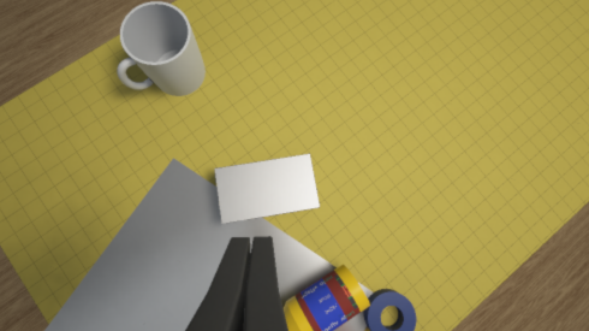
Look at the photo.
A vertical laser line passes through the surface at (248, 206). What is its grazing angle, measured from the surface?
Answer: 90°
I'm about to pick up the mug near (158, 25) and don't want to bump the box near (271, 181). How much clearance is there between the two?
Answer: 13 cm
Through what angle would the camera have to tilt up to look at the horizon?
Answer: 80°
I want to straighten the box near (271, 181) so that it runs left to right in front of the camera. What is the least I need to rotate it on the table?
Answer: 10°
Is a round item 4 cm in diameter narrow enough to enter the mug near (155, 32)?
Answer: Yep
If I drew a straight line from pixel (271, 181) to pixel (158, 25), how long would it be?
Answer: 26 cm
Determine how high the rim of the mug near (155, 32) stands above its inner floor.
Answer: 11 cm
